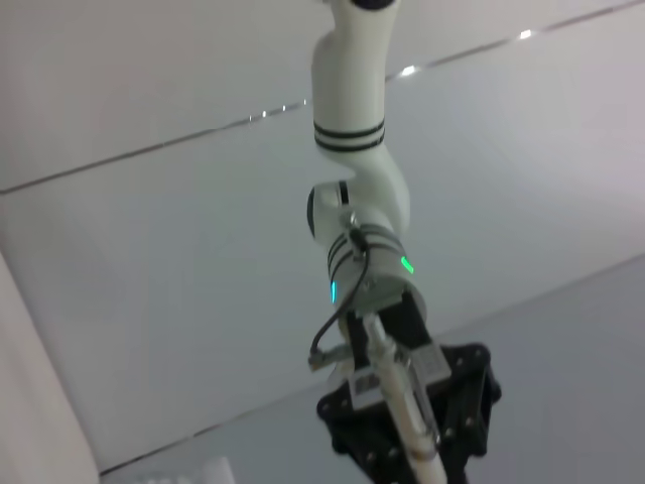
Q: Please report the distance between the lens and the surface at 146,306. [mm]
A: 816 millimetres
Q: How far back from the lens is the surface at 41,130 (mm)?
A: 721 millimetres
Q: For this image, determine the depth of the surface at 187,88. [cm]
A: 75.3 centimetres
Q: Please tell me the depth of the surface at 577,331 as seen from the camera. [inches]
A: 36.0 inches
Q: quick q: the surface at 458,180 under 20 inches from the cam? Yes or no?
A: no
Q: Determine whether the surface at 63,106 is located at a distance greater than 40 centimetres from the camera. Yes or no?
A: yes
